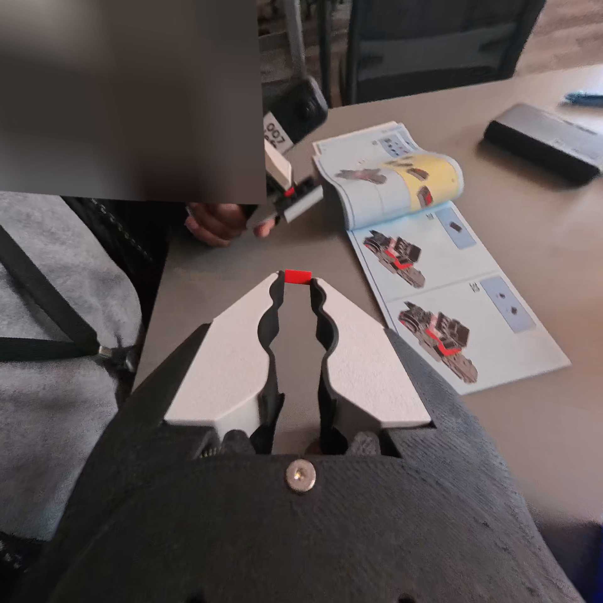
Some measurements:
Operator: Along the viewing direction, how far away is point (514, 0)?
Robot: 0.61 m
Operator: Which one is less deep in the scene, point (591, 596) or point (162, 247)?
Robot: Point (591, 596)
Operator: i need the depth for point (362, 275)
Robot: 0.27 m
